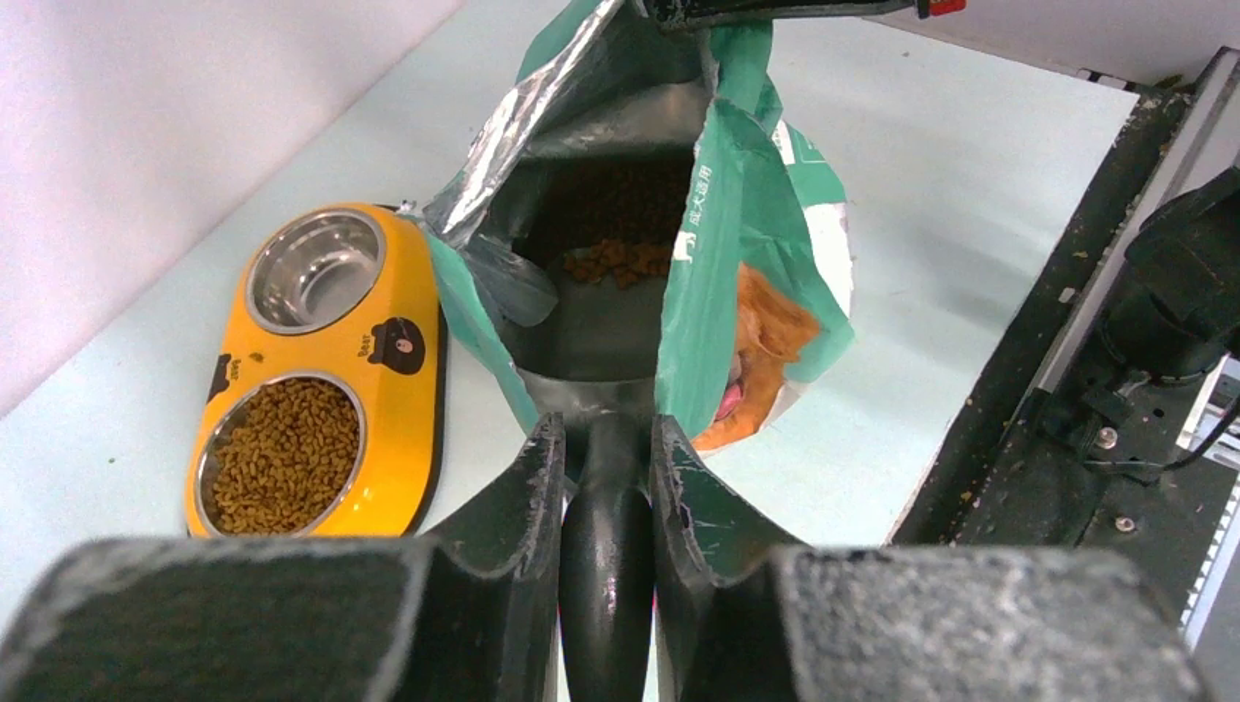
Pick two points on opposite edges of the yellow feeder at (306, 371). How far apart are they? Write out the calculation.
Real span ≈ 18.9 cm
Edges: (217, 367), (442, 378)
Span in pixels = √((442 − 217)² + (378 − 367)²) = 225 px
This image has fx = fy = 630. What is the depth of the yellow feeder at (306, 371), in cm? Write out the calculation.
Distance = focal length × real span ÷ span in pixels = 630 × 18.9 ÷ 225 = 52.9 cm
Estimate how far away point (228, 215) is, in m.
0.674
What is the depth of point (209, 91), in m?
0.606
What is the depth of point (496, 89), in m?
0.691
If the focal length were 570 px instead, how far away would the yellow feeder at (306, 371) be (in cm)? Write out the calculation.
Distance = focal length × real span ÷ span in pixels = 570 × 18.9 ÷ 225 = 47.9 cm
